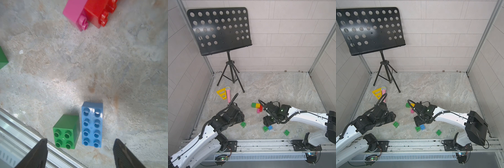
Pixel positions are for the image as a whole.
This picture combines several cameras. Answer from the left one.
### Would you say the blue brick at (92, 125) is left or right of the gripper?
For the blue brick at (92, 125), it's right.

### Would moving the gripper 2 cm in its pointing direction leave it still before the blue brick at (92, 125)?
Yes.

